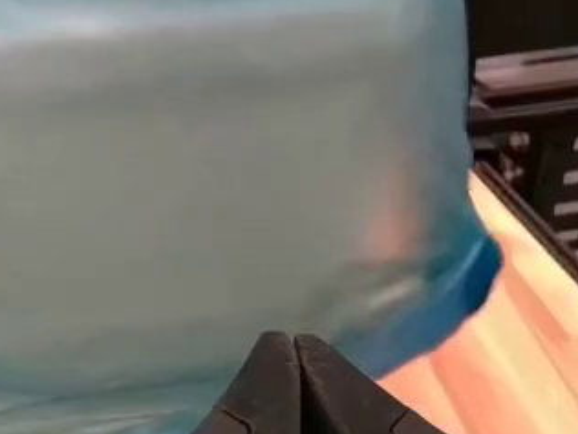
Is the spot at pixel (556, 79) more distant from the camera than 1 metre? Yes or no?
No

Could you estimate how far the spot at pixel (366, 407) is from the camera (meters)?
Approx. 0.074 metres

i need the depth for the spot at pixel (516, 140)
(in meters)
Approx. 0.695 metres

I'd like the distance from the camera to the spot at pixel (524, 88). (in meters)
Approx. 0.731 metres

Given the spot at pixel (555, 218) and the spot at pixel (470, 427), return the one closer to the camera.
The spot at pixel (470, 427)

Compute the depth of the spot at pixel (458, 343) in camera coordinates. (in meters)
Approx. 0.417 metres

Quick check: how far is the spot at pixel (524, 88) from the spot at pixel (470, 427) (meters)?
Approx. 0.492 metres

